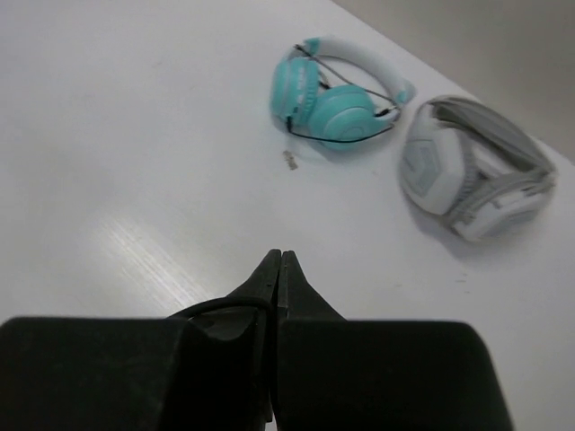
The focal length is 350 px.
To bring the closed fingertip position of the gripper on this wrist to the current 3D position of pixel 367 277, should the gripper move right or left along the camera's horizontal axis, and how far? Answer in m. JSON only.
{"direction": "right", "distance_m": 0.089}

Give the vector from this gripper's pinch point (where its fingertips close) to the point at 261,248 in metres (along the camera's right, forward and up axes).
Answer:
(-0.032, 0.252, -0.021)

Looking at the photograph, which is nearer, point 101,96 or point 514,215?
point 514,215

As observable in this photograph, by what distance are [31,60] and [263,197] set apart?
1.195 feet

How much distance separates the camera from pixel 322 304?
0.088 m

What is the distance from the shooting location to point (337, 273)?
40.2 cm

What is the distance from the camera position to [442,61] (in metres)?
0.562

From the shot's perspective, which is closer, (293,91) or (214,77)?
(293,91)

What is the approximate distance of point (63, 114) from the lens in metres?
0.437

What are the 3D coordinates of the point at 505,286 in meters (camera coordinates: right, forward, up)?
(0.256, 0.426, -0.090)

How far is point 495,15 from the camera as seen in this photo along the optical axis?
1.547 ft

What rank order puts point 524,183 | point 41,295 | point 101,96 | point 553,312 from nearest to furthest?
point 41,295
point 524,183
point 553,312
point 101,96

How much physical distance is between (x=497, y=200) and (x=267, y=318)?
36.0 cm

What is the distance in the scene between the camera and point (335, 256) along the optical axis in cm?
41.1

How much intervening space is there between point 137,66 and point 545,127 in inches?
23.81

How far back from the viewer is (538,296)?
0.427 m

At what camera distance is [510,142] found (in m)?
0.475

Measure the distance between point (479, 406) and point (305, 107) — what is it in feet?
1.392

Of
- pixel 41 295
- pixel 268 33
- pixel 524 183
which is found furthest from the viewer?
pixel 268 33

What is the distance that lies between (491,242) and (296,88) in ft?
1.030

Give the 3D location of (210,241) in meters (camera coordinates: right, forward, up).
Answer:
(-0.095, 0.396, -0.032)

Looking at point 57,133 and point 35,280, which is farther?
point 57,133

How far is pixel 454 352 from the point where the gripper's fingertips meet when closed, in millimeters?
119

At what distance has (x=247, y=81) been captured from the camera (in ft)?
1.655

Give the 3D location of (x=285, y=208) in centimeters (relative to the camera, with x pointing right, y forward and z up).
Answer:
(-1.2, 42.7, 0.5)

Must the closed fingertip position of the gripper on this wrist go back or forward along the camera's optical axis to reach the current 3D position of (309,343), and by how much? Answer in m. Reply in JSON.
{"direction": "back", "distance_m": 0.117}

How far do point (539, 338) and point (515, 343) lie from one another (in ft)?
0.109
